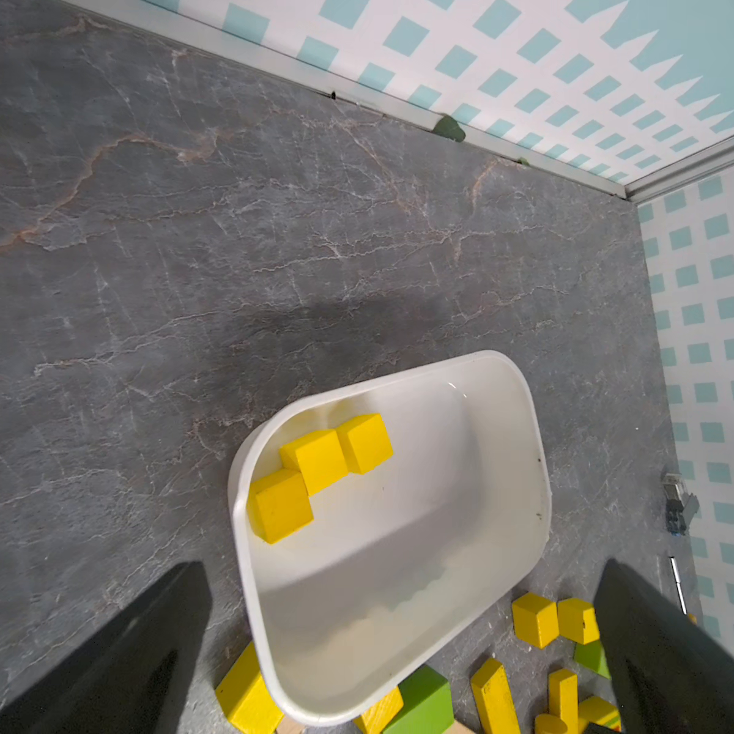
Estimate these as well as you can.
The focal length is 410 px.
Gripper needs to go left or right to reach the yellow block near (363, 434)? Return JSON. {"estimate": "left"}
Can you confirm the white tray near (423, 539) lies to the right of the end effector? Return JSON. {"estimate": true}
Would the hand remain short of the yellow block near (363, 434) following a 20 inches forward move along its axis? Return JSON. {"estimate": false}
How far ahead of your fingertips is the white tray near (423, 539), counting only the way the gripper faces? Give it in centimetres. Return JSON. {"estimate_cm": 17.3}
